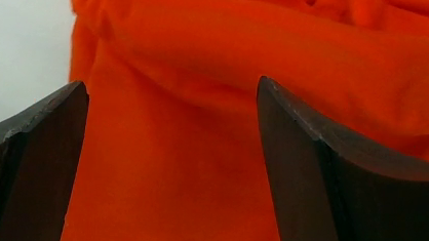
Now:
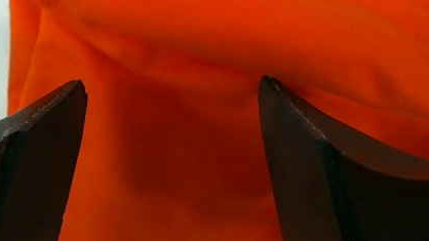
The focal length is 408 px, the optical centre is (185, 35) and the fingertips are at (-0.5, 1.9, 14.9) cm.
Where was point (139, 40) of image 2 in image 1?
[172, 68]
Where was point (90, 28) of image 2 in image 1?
[137, 57]
